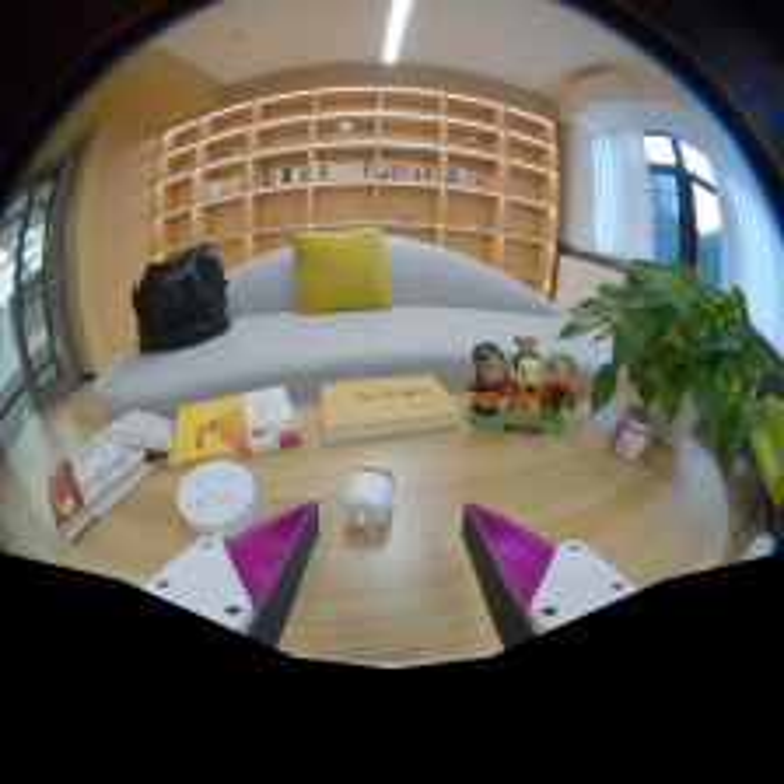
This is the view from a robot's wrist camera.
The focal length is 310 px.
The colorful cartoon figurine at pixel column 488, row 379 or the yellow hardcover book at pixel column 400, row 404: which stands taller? It's the colorful cartoon figurine.
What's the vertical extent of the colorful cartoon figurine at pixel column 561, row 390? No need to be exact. Its top is 11 centimetres up.
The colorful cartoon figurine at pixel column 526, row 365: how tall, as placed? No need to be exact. It's 12 centimetres tall.
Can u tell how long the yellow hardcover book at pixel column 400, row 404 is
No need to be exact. Around 20 centimetres long.
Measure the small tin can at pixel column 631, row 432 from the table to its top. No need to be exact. Its top is 7 centimetres up.
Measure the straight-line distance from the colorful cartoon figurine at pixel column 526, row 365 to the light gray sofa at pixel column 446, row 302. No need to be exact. Around 98 centimetres, point to point.
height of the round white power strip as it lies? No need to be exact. It's 3 centimetres tall.
